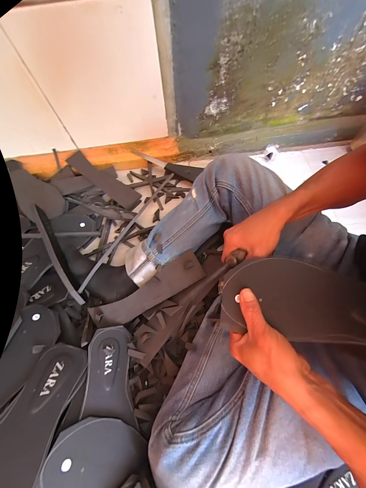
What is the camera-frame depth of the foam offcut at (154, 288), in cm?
42.1
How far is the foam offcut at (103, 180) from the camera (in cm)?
59.4
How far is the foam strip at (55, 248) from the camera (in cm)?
43.4
